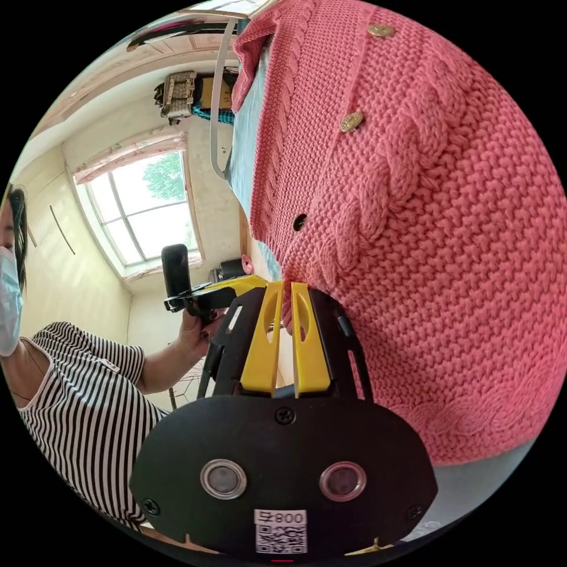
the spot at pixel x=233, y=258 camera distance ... 3.622m
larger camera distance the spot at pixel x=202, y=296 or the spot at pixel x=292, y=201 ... The spot at pixel x=202, y=296
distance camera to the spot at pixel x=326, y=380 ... 0.060m
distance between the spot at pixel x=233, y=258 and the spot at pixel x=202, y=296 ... 3.665m
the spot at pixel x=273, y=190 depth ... 0.181m
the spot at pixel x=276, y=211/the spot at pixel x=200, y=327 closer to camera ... The spot at pixel x=276, y=211
